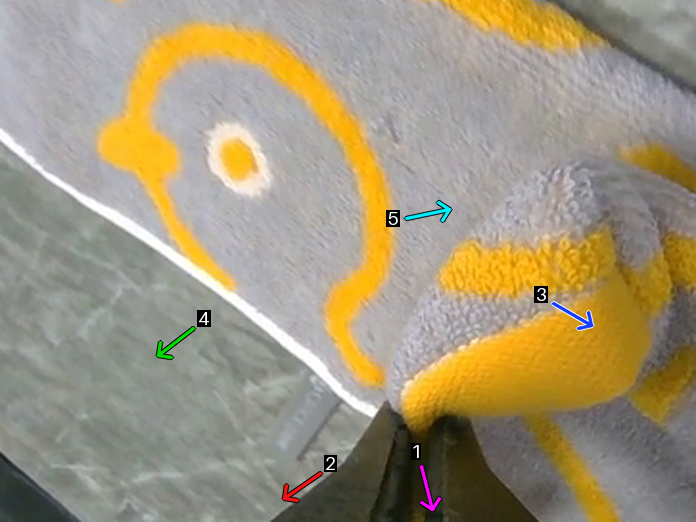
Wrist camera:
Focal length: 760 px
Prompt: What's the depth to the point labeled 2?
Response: The depth is 27.8 centimeters.

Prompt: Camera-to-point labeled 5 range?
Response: Estimated at 16.4 centimeters.

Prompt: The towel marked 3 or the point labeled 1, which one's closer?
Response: The point labeled 1, by the look of it.

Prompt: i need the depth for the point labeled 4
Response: Depth: 27.4 centimeters.

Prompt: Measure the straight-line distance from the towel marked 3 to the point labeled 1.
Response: They're about 4.8 centimeters apart.

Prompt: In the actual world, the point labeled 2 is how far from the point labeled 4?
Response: ~6.9 centimeters

